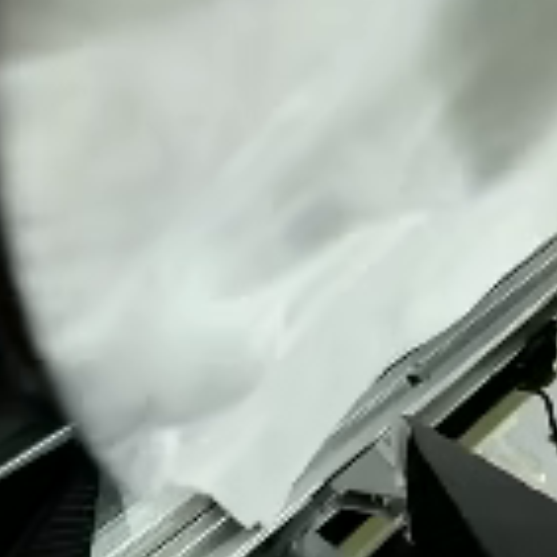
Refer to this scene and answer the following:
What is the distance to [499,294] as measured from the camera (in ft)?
1.56

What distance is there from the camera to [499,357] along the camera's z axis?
0.64 meters

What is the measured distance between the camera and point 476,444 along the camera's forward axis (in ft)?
2.67

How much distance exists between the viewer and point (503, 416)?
835 mm

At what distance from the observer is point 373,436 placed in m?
0.42

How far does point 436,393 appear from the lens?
0.45 metres

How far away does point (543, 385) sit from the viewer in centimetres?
73.6

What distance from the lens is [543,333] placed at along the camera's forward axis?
0.67 meters
